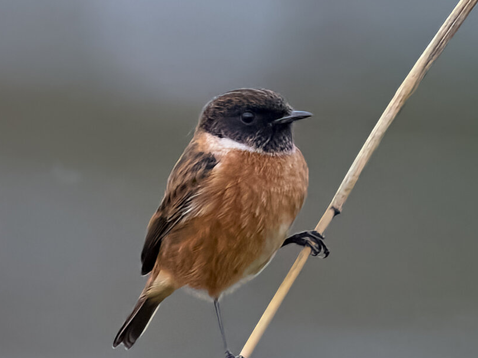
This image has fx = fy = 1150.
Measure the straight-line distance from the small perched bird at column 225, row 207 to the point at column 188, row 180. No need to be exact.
About 3 centimetres.
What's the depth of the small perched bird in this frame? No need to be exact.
About 45 centimetres.
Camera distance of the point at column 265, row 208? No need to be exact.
About 44 centimetres.
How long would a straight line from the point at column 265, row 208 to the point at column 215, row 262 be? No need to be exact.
About 3 centimetres.
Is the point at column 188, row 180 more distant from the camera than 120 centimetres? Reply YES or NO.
NO.
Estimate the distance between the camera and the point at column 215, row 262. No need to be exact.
About 45 centimetres.
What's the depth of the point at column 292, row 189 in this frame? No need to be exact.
About 45 centimetres.
